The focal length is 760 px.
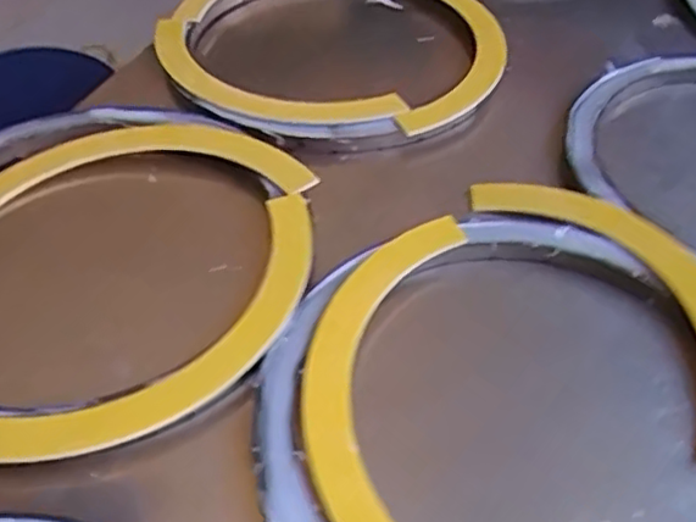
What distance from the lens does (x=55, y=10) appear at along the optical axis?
238.1 cm

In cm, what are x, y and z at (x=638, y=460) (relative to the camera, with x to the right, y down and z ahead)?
(18.0, 12.4, 46.9)

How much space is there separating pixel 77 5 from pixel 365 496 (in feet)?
7.80

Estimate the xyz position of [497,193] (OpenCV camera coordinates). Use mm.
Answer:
(121, -55, 613)

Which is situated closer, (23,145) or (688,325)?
(688,325)

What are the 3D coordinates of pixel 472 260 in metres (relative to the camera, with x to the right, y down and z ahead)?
(0.095, 0.000, 0.579)

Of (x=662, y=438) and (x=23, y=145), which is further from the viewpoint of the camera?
(x=23, y=145)

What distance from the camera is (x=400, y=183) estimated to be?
25.70 inches

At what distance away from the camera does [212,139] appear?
2.095 ft

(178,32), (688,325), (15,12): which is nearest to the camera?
(688,325)

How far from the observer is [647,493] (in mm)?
446

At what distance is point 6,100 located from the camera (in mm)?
1266

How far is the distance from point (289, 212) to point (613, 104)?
33.5 cm

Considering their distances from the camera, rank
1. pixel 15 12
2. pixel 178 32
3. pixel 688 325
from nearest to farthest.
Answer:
pixel 688 325
pixel 178 32
pixel 15 12

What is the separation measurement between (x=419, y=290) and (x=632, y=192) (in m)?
0.20

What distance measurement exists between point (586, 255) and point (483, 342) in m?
0.11

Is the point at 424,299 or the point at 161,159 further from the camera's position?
the point at 161,159

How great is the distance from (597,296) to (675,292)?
53mm

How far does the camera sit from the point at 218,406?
492 millimetres

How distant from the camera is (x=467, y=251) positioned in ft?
1.89

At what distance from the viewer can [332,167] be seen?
66.6 centimetres

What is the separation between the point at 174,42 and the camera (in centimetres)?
75.2

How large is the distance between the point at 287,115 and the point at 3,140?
0.797 ft
